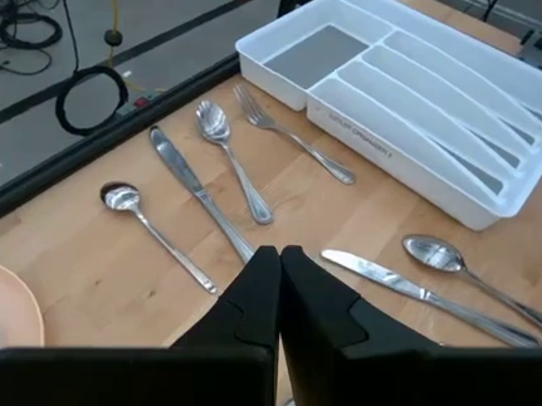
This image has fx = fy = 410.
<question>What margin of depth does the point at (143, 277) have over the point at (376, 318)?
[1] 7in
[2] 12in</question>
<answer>2</answer>
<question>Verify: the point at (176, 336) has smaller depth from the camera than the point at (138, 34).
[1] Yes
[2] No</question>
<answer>1</answer>
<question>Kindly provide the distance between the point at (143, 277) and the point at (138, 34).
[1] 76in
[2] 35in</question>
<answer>1</answer>
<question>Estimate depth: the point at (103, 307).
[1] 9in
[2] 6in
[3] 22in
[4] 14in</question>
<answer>4</answer>
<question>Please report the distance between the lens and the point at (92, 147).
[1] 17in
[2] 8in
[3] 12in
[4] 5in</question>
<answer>1</answer>
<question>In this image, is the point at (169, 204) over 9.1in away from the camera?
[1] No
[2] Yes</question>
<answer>2</answer>
